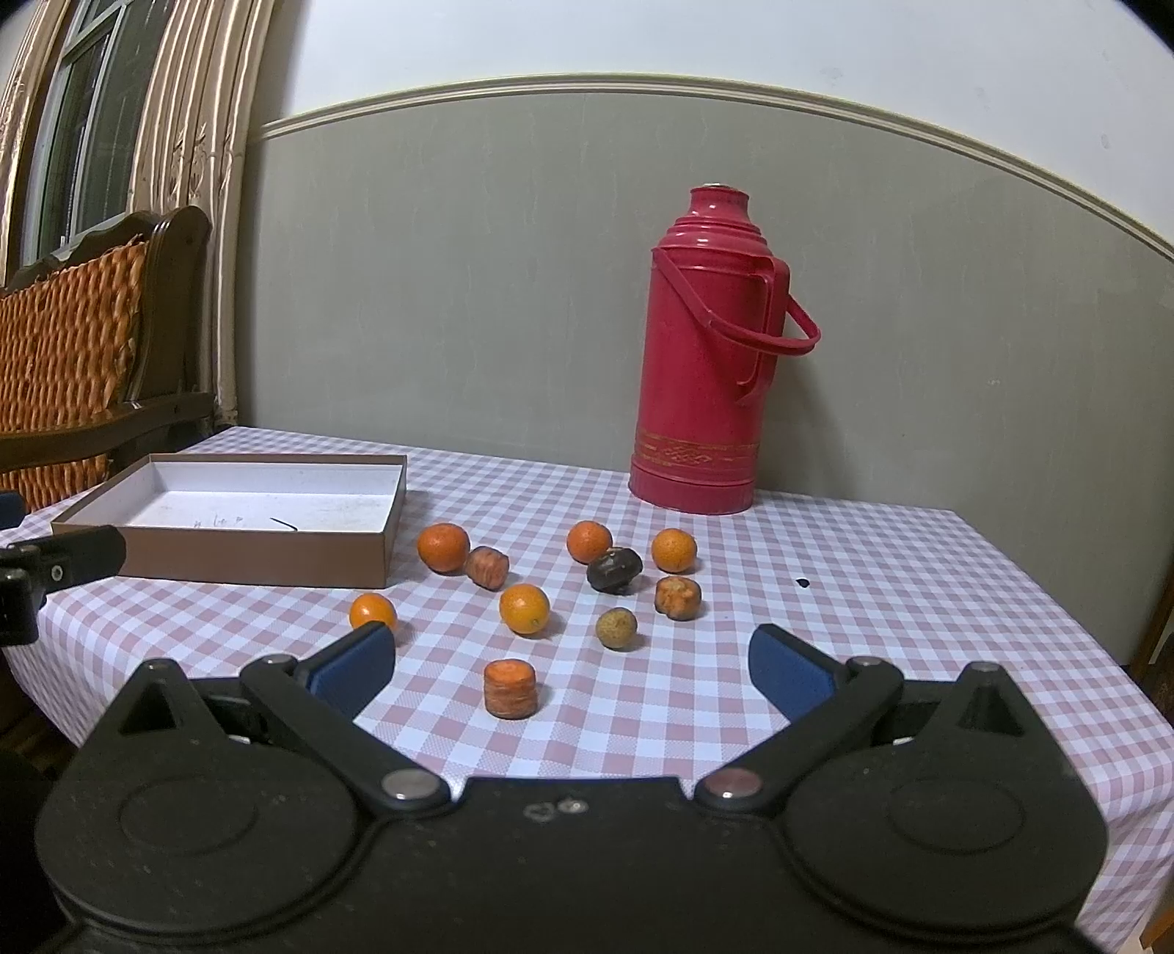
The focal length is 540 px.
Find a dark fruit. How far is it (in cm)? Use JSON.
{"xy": [613, 571], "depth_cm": 39.8}
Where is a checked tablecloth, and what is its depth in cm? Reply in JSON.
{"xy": [881, 588], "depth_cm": 43.1}
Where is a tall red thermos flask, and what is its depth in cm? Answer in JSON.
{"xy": [709, 382], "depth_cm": 54.5}
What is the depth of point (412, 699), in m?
0.274
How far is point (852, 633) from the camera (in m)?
0.359
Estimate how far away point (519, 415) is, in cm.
75.8
